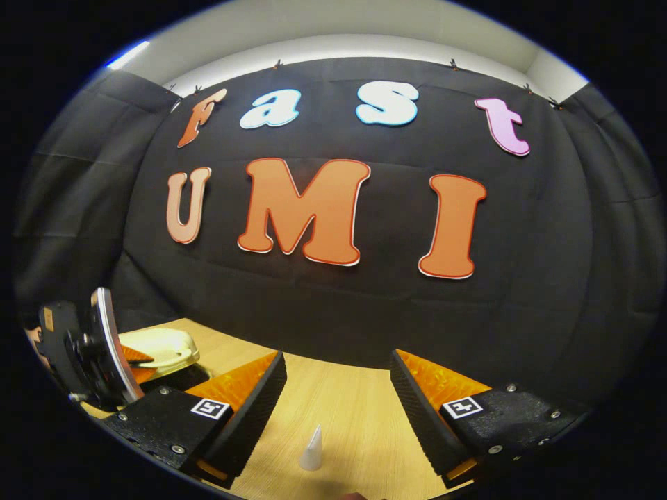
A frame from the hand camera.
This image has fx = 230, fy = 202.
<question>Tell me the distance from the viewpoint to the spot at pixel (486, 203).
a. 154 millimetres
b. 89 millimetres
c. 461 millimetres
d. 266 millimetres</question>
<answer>c</answer>
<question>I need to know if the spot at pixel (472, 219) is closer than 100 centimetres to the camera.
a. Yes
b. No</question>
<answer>a</answer>
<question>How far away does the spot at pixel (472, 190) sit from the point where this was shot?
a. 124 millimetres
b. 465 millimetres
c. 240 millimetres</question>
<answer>b</answer>
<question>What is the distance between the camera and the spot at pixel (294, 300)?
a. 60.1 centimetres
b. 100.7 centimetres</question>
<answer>a</answer>
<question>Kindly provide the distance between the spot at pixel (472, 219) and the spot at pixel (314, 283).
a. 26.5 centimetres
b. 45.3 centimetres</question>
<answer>b</answer>
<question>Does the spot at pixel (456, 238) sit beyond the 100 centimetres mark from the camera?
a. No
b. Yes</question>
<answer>a</answer>
